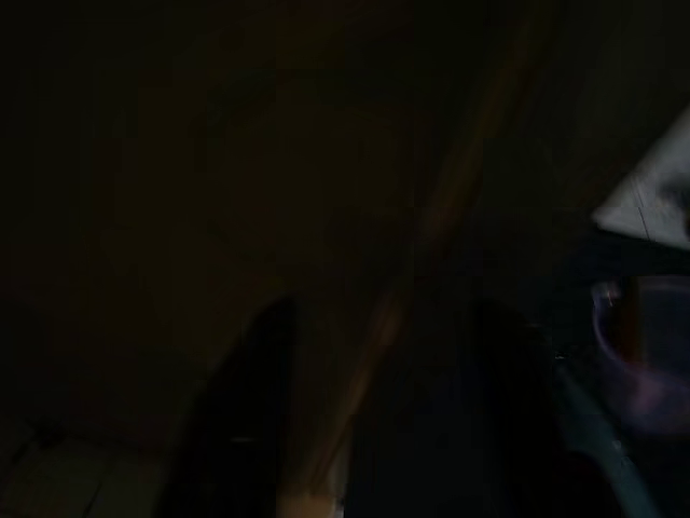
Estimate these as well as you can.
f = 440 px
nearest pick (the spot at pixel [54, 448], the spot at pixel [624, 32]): The spot at pixel [624, 32].
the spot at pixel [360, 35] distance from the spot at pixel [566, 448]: 10.6cm.
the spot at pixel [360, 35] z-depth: 11.6cm.
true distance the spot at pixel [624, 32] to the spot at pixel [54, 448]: 104.9cm.
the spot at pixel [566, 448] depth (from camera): 7.0cm.
